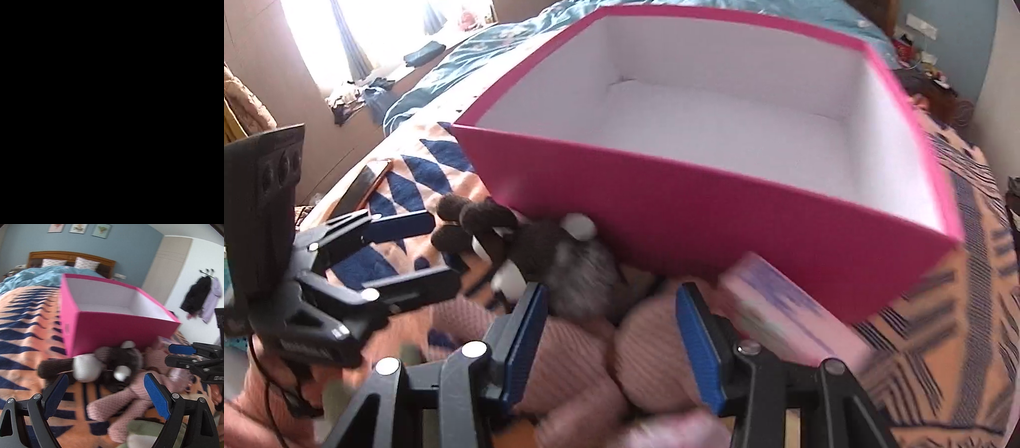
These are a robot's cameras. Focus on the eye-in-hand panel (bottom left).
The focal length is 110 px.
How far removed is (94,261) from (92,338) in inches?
84.66

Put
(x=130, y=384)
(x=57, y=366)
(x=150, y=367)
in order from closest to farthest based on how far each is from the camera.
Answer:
(x=57, y=366) < (x=130, y=384) < (x=150, y=367)

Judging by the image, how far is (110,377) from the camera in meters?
0.15

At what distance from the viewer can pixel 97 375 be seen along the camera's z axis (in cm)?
14.5

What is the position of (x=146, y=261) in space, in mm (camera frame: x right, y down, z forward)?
(824, -1751, 1927)

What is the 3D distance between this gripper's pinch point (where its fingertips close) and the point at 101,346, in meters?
0.05

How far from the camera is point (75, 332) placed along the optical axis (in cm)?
12.9

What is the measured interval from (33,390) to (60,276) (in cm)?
111.7

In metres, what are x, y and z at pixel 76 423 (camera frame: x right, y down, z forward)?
(-0.046, 0.114, 0.099)

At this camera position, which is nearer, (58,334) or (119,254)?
(58,334)

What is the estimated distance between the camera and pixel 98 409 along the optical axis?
0.341 ft

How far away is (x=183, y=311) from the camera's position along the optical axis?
142.2 centimetres

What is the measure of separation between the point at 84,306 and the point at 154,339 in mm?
242

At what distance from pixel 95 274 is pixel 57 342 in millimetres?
1650

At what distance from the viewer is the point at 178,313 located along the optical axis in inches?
59.60

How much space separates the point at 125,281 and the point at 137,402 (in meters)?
2.49

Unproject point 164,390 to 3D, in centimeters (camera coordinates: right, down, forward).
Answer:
(4.5, 4.5, 7.2)

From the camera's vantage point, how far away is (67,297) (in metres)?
0.15

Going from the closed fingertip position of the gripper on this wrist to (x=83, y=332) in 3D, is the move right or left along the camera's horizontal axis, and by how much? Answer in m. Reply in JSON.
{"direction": "left", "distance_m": 0.031}

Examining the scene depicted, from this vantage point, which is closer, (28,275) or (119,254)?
(28,275)

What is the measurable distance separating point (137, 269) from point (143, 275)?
22.8 centimetres

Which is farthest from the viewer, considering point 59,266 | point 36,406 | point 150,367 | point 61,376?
point 59,266

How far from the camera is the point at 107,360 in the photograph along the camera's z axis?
13.0 centimetres

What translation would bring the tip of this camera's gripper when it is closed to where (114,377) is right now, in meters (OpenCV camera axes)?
(0.010, 0.015, 0.021)

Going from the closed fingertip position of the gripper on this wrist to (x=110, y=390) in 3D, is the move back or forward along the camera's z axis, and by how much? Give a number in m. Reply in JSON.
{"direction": "forward", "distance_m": 0.029}

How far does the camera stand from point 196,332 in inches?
47.74
